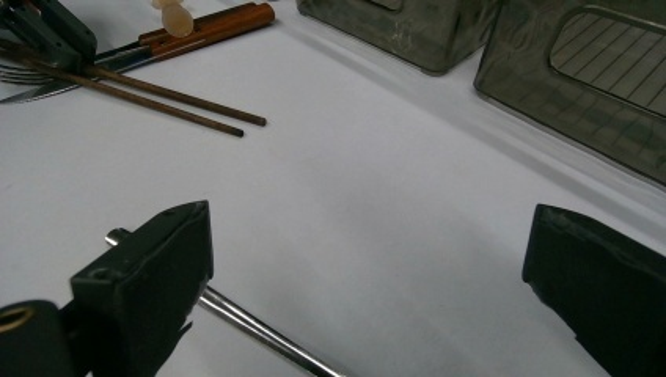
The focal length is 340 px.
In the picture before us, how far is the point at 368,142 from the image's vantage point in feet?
0.617

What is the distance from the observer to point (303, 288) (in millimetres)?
140

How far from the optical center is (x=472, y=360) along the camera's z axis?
119 mm

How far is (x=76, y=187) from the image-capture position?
182mm

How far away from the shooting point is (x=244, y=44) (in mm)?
261

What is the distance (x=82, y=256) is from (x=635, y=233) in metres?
0.245

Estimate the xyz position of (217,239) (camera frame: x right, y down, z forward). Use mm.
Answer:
(-53, 23, 156)

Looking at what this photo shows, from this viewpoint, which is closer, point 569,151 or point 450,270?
point 450,270

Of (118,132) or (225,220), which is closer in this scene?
(225,220)

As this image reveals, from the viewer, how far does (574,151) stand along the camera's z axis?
0.176 metres

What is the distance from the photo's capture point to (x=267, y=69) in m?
0.238

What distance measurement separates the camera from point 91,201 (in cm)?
17.5

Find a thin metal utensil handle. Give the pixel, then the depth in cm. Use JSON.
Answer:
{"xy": [252, 325], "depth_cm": 13.1}

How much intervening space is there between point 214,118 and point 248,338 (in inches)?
5.31

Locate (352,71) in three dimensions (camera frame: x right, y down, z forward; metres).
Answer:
(0.014, -0.080, 0.229)

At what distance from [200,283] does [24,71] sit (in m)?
0.284

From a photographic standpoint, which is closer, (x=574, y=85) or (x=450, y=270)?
(x=450, y=270)
